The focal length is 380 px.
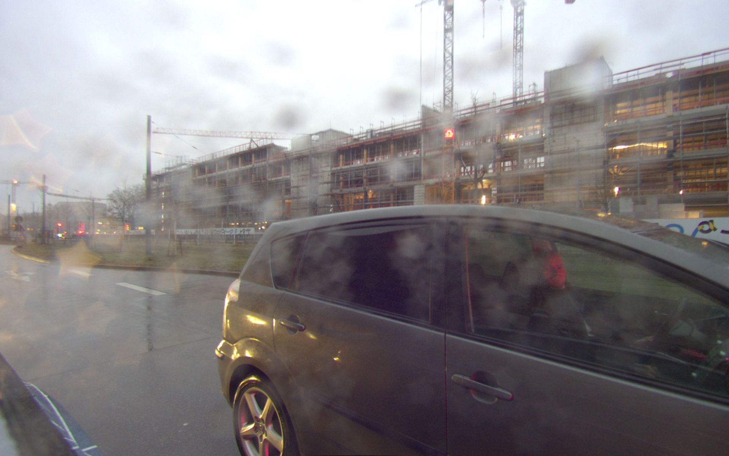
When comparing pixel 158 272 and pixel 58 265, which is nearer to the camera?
pixel 158 272

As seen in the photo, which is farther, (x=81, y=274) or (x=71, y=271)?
(x=71, y=271)

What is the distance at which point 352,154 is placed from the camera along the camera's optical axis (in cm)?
6559

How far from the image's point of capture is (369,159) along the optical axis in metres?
60.2

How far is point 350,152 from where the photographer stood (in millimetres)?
64719

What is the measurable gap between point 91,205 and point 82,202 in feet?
3.03

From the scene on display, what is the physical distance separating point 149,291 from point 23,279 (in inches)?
236

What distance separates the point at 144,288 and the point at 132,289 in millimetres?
272

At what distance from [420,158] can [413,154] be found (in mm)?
12209

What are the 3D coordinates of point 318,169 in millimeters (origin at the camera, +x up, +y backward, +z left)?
(10074, -68228, 7239)

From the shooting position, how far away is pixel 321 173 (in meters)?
67.7

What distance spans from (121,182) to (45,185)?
116 ft

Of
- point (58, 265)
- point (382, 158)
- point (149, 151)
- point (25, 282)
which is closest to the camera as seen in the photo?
point (25, 282)

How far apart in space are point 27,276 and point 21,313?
27.1ft

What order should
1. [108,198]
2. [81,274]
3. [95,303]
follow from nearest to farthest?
[95,303], [81,274], [108,198]

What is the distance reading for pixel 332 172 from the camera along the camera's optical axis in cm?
6456

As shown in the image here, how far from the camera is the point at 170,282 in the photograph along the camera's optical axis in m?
10.8

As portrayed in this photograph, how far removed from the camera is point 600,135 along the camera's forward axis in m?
38.9

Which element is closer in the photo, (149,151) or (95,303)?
(95,303)

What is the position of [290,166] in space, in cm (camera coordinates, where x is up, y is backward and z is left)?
(1197, -7719, 1393)

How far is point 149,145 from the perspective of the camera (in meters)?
27.2

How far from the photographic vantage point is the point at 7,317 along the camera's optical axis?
265 inches

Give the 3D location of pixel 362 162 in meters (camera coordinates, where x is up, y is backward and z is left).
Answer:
(10.16, -61.20, -0.50)
